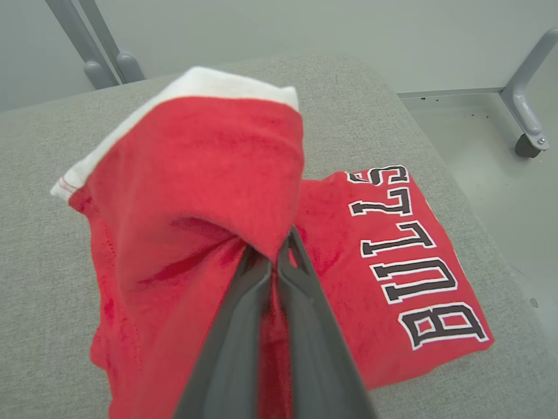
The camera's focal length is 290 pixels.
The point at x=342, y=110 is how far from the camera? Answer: 33.1 cm
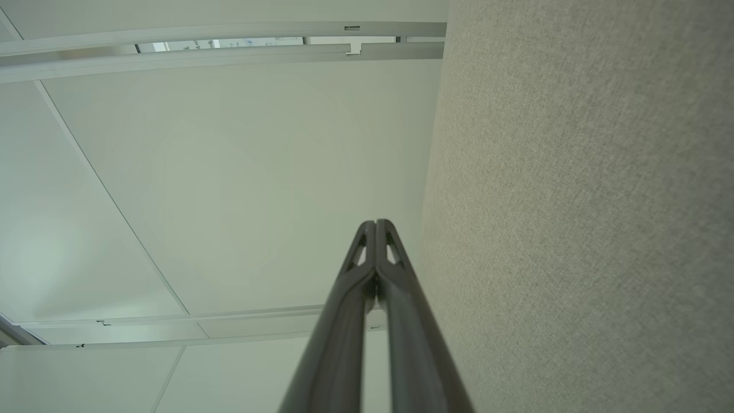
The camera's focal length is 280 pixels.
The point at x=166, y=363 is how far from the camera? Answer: 106.8 cm
